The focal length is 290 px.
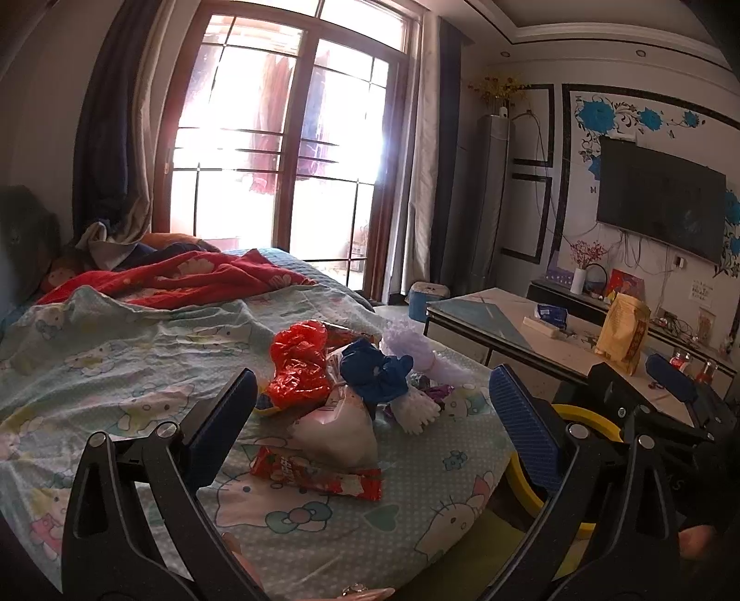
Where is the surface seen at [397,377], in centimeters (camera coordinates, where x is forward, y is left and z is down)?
(27.3, -2.7, 8.1)

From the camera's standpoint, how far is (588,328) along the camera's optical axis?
1.059m

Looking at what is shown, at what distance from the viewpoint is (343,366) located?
0.268 metres

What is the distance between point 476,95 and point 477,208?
119.2 centimetres

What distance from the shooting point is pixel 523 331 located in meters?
0.967

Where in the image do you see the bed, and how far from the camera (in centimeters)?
(139, 352), 31.7 centimeters

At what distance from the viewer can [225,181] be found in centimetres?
149.0

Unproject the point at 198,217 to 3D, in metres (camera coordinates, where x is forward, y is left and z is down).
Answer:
(1.451, 1.034, -0.469)

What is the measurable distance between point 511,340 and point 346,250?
1573 mm

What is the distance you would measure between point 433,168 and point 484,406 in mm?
1940

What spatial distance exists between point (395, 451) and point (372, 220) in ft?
6.898

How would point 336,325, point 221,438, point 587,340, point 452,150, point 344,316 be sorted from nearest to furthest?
point 221,438 < point 336,325 < point 344,316 < point 587,340 < point 452,150

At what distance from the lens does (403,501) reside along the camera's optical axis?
0.194 m

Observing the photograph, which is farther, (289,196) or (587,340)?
(289,196)

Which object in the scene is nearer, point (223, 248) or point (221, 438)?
point (221, 438)

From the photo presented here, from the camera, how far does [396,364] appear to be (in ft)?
0.928

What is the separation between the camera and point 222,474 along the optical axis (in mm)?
188

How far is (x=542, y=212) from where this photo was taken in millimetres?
2143
